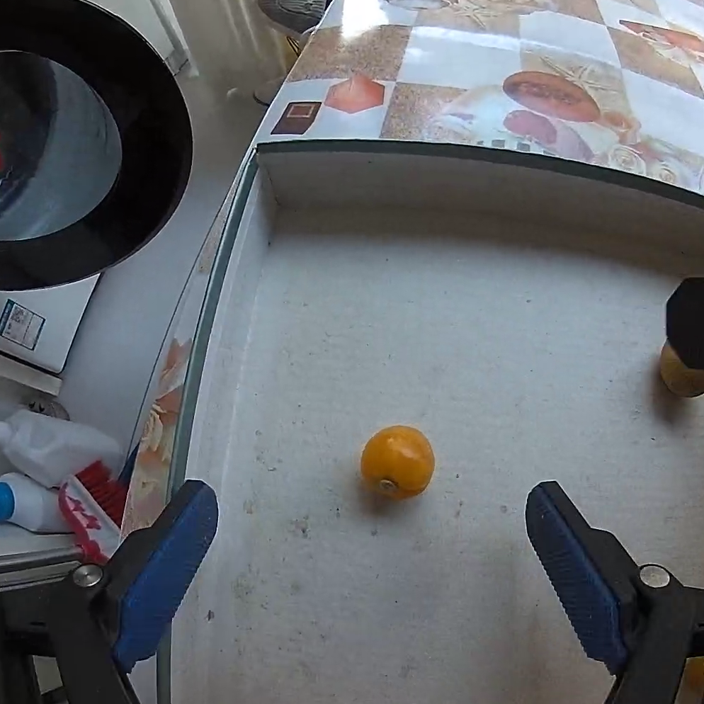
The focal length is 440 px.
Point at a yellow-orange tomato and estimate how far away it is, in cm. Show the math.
Position in the image: (396, 461)
Endpoints: (397, 425), (397, 499)
Span in the image = 499 - 425 = 74 px
Physical span ~ 2.1 cm
Distance from the camera = focal length * physical span / span in the image = 440 * 2.1 / 74 = 12.5 cm
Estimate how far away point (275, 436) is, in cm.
13.6
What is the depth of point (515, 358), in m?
0.138
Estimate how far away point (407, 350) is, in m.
0.142
